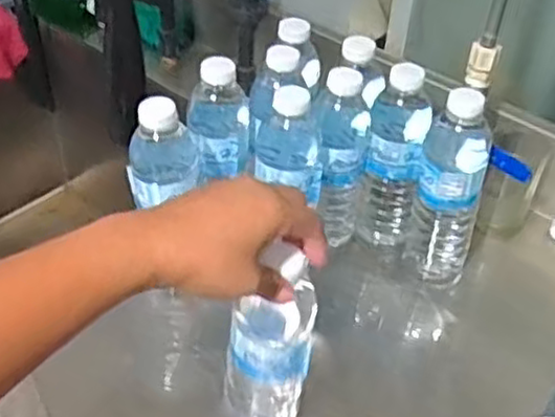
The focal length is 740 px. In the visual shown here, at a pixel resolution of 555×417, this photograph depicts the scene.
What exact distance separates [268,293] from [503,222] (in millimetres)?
430

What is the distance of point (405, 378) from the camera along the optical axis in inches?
34.21

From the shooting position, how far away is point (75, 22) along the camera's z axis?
1.23 meters

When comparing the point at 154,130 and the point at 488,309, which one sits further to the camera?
the point at 488,309

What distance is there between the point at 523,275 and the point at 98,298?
0.59m

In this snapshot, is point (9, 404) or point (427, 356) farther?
point (427, 356)

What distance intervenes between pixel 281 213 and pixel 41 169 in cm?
96.2

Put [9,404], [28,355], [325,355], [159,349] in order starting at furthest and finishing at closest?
[159,349] → [325,355] → [9,404] → [28,355]

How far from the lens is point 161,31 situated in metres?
1.06

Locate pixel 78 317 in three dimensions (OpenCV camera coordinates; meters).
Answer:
(-0.102, 0.056, 0.377)

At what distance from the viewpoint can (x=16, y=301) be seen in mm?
359

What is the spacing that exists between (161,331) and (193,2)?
1.767 feet

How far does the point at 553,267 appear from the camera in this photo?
2.713 ft

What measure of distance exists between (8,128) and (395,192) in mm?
717

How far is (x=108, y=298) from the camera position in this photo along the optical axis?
0.39 m

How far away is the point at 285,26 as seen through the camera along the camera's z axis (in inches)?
29.63

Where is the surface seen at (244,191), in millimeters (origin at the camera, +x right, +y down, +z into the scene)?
(-19, -10, 434)

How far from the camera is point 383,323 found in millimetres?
867

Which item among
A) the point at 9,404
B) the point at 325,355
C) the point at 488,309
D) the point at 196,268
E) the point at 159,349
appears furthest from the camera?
the point at 488,309

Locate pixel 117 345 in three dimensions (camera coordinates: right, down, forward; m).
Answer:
(-0.156, 0.133, 0.718)

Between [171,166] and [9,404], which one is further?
[171,166]

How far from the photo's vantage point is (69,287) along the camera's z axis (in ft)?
1.23

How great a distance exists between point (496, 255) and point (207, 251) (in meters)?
0.52
